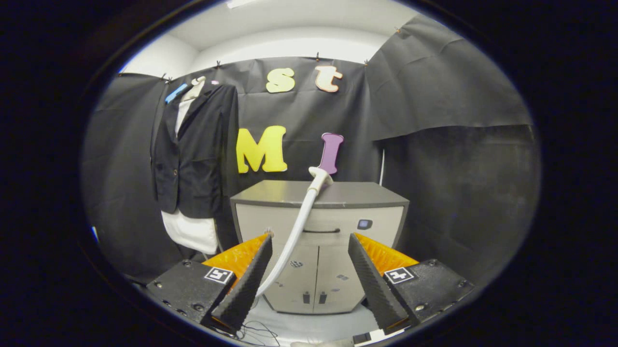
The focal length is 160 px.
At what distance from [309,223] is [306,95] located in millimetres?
882

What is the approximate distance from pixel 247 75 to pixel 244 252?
49.76 inches

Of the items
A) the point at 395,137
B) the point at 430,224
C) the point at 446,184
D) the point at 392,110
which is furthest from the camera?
the point at 395,137

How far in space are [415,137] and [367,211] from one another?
19.20 inches

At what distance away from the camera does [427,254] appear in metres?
0.48

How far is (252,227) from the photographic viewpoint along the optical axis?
1.345 feet

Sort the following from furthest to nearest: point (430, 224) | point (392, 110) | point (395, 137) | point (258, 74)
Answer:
point (258, 74) → point (395, 137) → point (392, 110) → point (430, 224)

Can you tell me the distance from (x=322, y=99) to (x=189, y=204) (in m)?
0.96

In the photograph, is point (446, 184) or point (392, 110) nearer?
point (446, 184)

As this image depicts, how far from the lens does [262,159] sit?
0.90 metres

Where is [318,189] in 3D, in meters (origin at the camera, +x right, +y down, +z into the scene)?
(0.014, 0.041, 0.421)

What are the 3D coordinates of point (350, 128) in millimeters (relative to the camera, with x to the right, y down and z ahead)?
(229, -336, 910)

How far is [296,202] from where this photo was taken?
39.7 centimetres

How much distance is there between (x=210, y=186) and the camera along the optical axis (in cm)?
45.9

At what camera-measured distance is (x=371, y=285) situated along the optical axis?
72 mm

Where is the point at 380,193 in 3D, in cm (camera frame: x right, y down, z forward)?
(22.4, 6.6, 48.6)

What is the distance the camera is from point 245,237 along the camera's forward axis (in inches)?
16.50

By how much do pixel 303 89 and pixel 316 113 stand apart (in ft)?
0.74

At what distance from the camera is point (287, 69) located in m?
0.85

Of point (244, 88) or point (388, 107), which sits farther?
point (244, 88)

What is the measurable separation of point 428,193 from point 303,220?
551 mm

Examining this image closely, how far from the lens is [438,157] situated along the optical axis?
458mm
